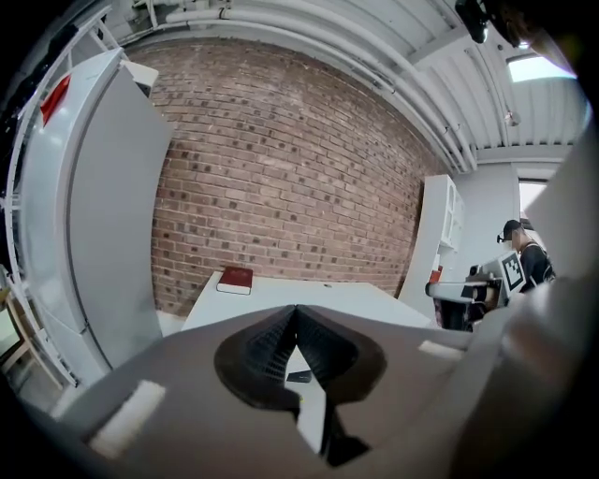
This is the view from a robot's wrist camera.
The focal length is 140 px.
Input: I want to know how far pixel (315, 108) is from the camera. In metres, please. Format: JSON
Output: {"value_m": 0.786}
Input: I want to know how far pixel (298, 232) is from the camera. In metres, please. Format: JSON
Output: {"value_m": 0.891}
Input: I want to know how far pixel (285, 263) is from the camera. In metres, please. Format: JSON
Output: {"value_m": 0.900}
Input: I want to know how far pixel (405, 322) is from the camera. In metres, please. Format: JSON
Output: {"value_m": 0.599}
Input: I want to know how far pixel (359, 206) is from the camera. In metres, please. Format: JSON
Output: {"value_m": 1.005}
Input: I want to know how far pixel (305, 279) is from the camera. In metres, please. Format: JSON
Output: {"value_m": 0.961}
